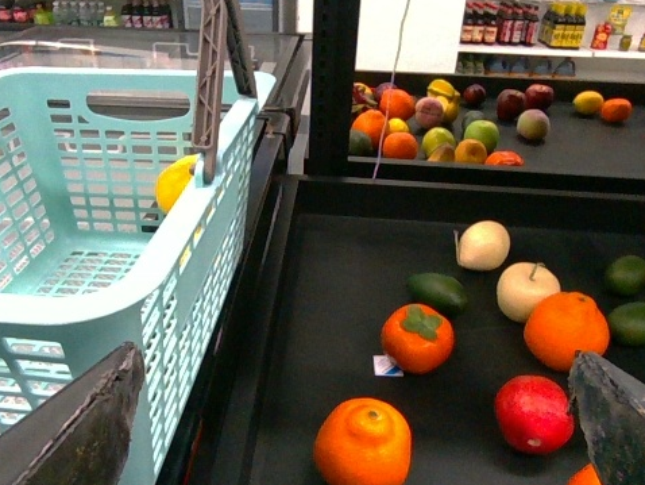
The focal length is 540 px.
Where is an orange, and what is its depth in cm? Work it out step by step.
Location: (362, 450)
Endpoints: (313, 450), (412, 450)
Size in pixels = 412 − 313 = 99 px
True size ≈ 9.1 cm
Depth = focal length × true size / size in pixels = 540 × 9.1 / 99 = 49.6 cm
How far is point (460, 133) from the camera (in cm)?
144.3
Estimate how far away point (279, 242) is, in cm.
78.0
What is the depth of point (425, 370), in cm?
64.3
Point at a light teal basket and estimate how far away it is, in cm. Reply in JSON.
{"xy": [27, 273], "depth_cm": 53.5}
